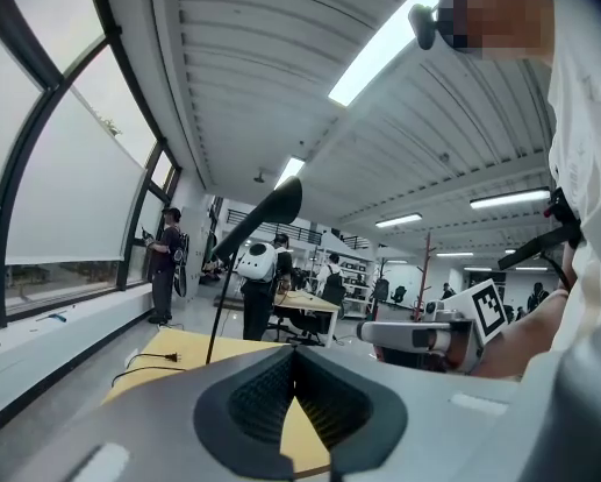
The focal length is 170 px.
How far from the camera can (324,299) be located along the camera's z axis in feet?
8.418

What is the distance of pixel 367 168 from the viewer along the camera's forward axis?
268.2 centimetres

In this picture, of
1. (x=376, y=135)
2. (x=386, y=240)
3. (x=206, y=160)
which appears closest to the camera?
(x=376, y=135)

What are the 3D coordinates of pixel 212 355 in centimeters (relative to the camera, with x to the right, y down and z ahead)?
(-32.4, 41.6, 51.9)

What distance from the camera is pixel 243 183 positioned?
3946 millimetres

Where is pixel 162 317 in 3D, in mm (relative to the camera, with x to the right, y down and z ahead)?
(-1945, 1031, 1918)

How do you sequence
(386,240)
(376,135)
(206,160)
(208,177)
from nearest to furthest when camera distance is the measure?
1. (376,135)
2. (206,160)
3. (208,177)
4. (386,240)

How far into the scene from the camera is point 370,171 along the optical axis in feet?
9.067

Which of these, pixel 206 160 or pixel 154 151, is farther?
pixel 206 160

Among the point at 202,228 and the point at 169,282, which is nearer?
the point at 169,282

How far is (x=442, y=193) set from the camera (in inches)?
96.26

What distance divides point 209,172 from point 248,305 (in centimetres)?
330.4

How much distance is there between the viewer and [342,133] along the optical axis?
1.869 metres

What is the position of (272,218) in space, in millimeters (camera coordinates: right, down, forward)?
(-76, -63, 478)

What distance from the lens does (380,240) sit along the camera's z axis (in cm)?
475.6

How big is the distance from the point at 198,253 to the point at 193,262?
0.264 metres

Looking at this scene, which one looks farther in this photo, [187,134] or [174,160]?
[174,160]

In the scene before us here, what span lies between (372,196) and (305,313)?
2710 mm

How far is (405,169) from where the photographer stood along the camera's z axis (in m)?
2.446

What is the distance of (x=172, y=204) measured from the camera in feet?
8.940

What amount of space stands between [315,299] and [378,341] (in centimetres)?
226.1

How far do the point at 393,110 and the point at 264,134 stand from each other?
1.661 m

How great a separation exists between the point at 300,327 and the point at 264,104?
278.0cm
